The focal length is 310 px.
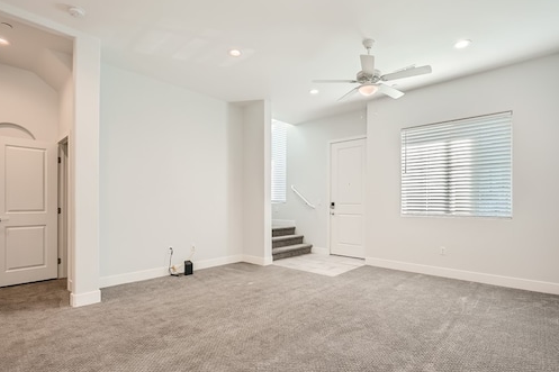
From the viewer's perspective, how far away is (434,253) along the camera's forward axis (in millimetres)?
4638

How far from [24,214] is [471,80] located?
21.3 ft

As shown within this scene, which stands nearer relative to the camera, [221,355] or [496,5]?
[221,355]

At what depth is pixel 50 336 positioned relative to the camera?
2474 millimetres

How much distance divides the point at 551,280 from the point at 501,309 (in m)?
1.17

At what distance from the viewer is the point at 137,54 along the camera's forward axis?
3.93 metres

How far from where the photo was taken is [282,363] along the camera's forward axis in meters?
2.05

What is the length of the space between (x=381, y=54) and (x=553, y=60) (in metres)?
2.08

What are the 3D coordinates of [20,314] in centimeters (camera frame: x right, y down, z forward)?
(-257, 128, 297)

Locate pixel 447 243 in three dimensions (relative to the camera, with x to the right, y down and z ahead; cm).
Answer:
(249, 86, 453)

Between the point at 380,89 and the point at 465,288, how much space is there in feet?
9.07

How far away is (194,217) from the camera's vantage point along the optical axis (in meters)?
5.08

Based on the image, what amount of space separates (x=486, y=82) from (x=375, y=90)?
178 cm

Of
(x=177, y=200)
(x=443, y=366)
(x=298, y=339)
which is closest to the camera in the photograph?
(x=443, y=366)

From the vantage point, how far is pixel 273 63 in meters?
4.16

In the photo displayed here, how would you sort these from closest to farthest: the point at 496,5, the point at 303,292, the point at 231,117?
the point at 496,5 → the point at 303,292 → the point at 231,117

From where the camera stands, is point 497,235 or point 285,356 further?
point 497,235

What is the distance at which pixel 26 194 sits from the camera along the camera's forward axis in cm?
423

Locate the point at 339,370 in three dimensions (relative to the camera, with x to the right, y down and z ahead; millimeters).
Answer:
(396, 1229, 1965)

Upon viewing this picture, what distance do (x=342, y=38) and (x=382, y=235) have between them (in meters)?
3.20

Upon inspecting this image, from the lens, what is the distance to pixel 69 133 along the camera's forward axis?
377 cm

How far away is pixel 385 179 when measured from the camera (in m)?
5.28
